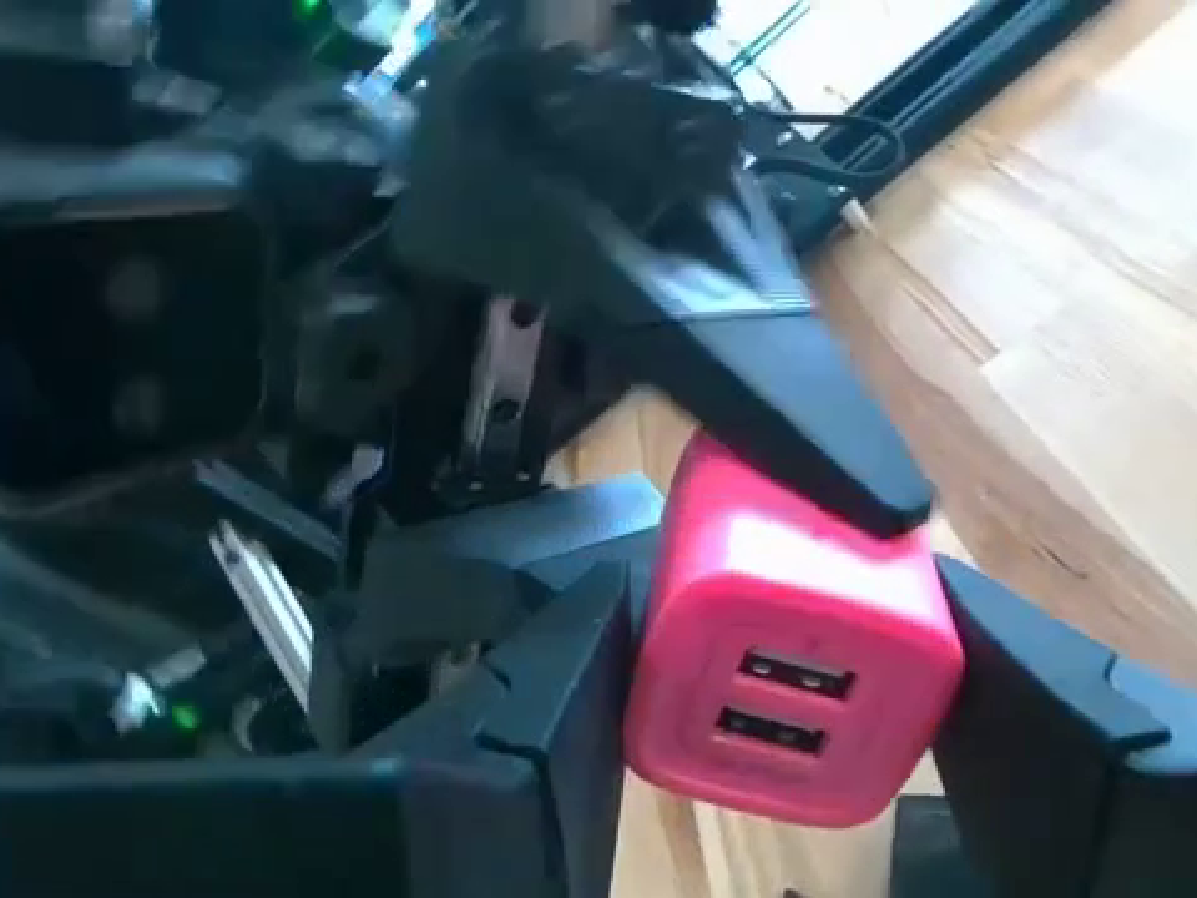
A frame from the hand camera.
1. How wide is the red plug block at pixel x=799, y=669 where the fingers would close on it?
The red plug block at pixel x=799, y=669 is approximately 1.3in in width.
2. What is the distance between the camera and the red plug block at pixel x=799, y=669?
From the viewpoint of this photo, the red plug block at pixel x=799, y=669 is 3.3in away.
